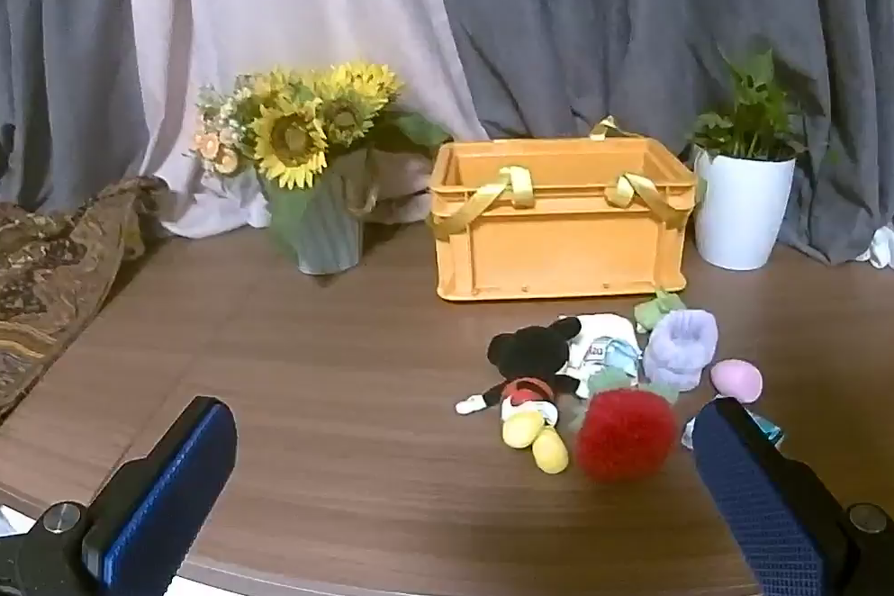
check: width of the crate at (x=528, y=219) < 400 millimetres?
yes
Between the white plant pot at (x=743, y=206) and the plush at (x=628, y=434), which is at greater depth?
the white plant pot
Along the viewing direction, how far away is the crate at (x=528, y=219)?
592 millimetres
